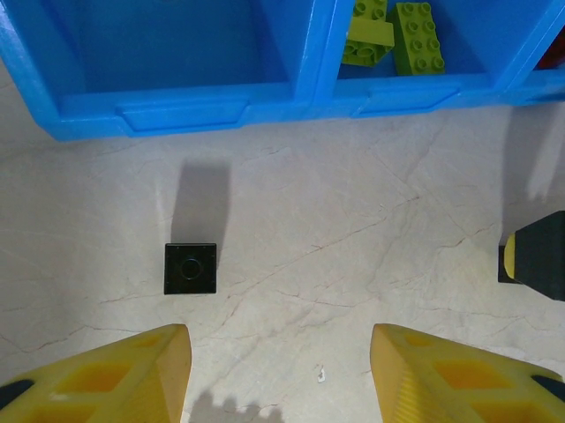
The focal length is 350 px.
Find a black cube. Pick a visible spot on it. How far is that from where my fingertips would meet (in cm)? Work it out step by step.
Where the fingertips would meet: at (280, 343), depth ≈ 9.3 cm
Black cube: at (189, 262), depth ≈ 21.7 cm
Ahead = object depth - fingertip depth = 21.7 - 9.3 = 12.4 cm
Right of the fingertips ≈ -5.6 cm
Down from the fingertips ≈ -0.4 cm
Straight-line distance = sqrt(ahead^2 + right^2 + down^2) = sqrt(12.4^2 + (-5.6)^2 + (-0.4)^2) = 13.6 cm
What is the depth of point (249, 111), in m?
0.21
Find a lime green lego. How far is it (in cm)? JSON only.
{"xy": [417, 52], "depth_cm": 27.7}
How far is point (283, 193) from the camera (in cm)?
26.0
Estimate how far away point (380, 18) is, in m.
0.27
